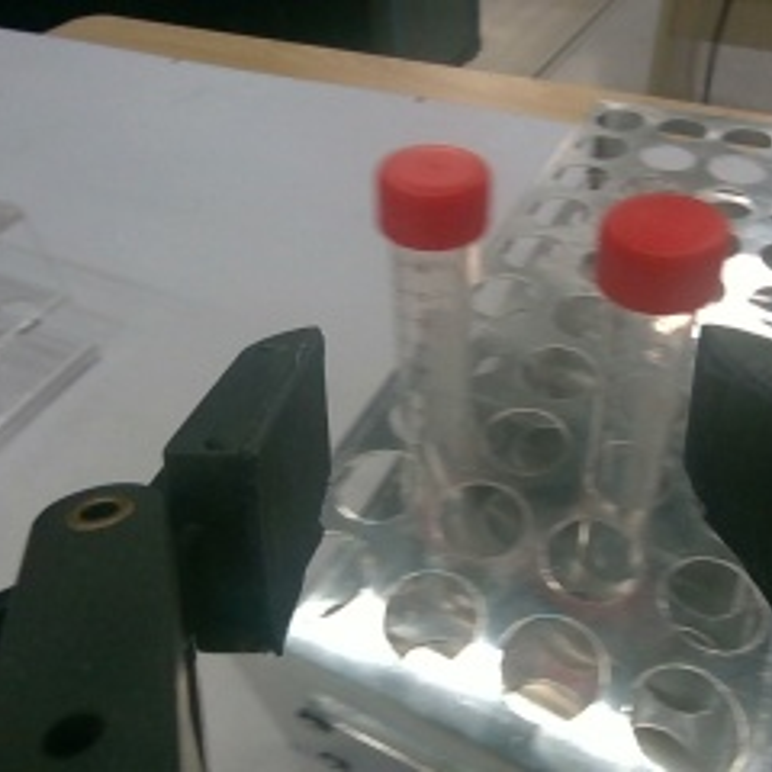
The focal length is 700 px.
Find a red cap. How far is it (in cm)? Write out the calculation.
Position in the image: (432, 175)
Edge pixels: (381, 197), (487, 197)
Span in pixels = 487 - 381 = 106 px
Actual span ~ 1.9 cm
Depth = focal length * actual span / span in pixels = 700 * 1.9 / 106 = 12.5 cm
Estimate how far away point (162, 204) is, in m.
0.373
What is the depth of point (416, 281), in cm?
13.3
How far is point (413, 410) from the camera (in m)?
0.162
